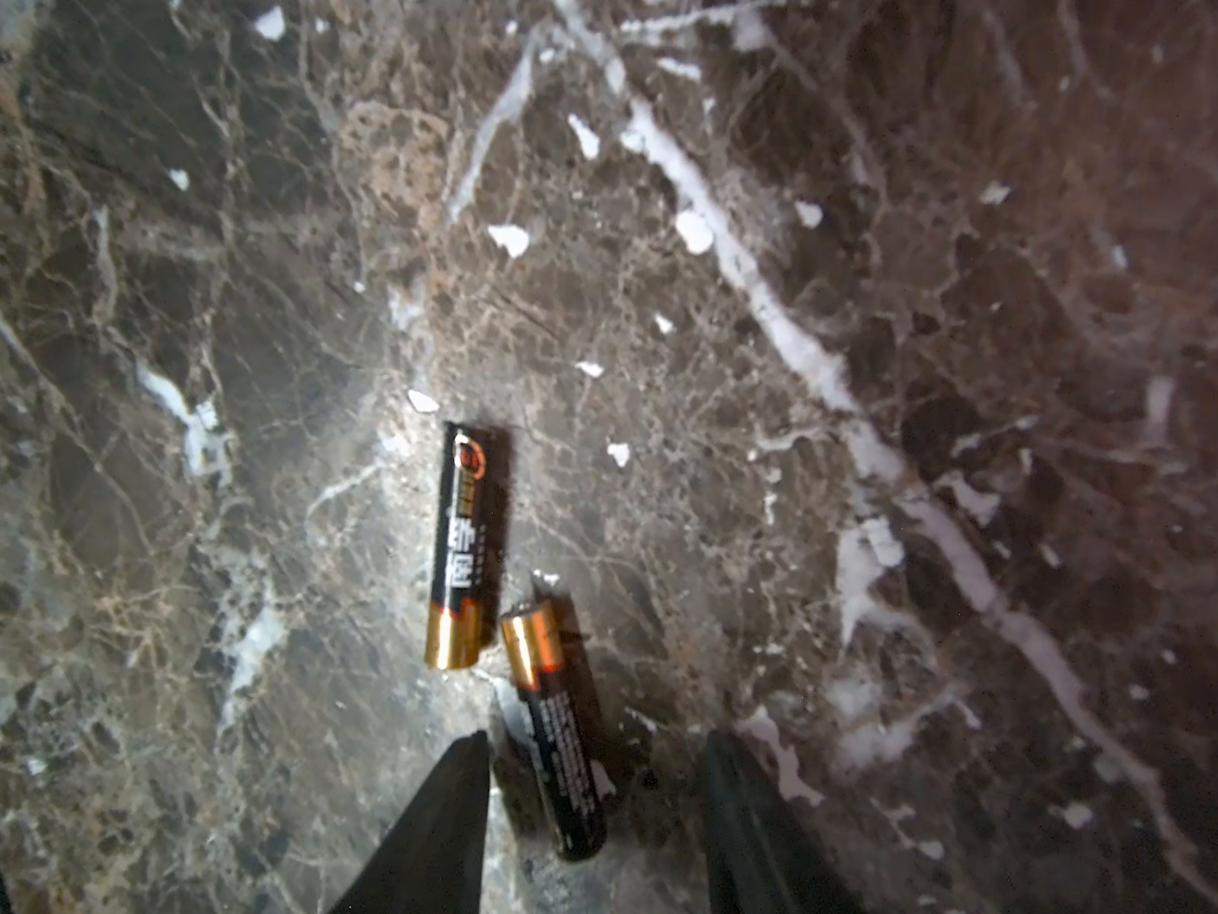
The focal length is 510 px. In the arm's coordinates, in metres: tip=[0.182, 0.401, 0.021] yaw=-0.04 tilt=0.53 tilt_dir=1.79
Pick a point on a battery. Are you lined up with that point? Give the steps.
Battery: at (529, 626)
Spot straight below the gripper: (586, 764)
Gap right in the picture ≈ -0.010 m
Gap up in the picture ≈ 0.025 m
Picture right, in the arm's axes = (cos(yaw), sin(yaw)) = (cos(-0.04), sin(-0.04)) = (0.999, -0.040)
Picture up, in the arm's axes = (-sin(yaw), cos(yaw)) = (0.040, 0.999)
Move = gap right * picture right + gap up * picture up = -0.010 * (0.999, -0.040) + 0.025 * (0.040, 0.999) = (-0.009, 0.025) m
New position = tip + move = (0.182, 0.401) + (-0.009, 0.025) = (0.173, 0.426) m
Length of the move = sqrt((-0.009)^2 + 0.025^2) = 0.027 m
Lined up (within 0.02 m)? 0.027 >= 0.02, so no
